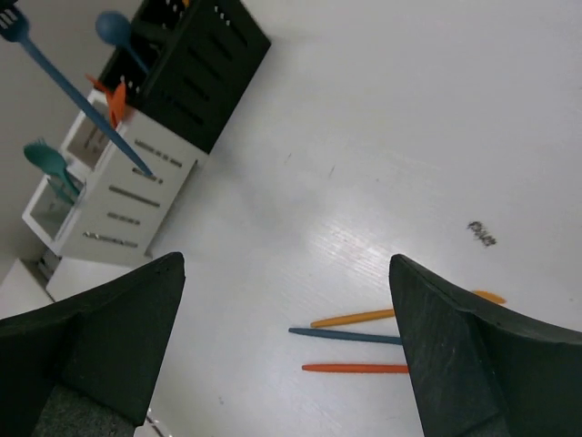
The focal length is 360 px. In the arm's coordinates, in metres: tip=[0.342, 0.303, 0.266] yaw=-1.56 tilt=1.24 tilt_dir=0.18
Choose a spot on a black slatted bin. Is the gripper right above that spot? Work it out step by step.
Black slatted bin: pixel (213, 47)
Spot straight below the gripper: (398, 307)
Gap right in the image ≈ -0.183 m
Gap up in the image ≈ 0.314 m
Image right, in the arm's axes = (cos(yaw), sin(yaw)) = (cos(-1.56), sin(-1.56)) = (0.011, -1.000)
Image up, in the arm's axes = (-sin(yaw), cos(yaw)) = (1.000, 0.011)
Move = gap right × image right + gap up × image up = -0.183 × (0.011, -1.000) + 0.314 × (1.000, 0.011) = (0.312, 0.186) m
Target = tip + move = (0.342, 0.303) + (0.312, 0.186) = (0.654, 0.489) m
Length of the move = √(0.312² + 0.186²) = 0.363 m
Lined up (within 0.02 m)? 0.363 ≥ 0.02, so no
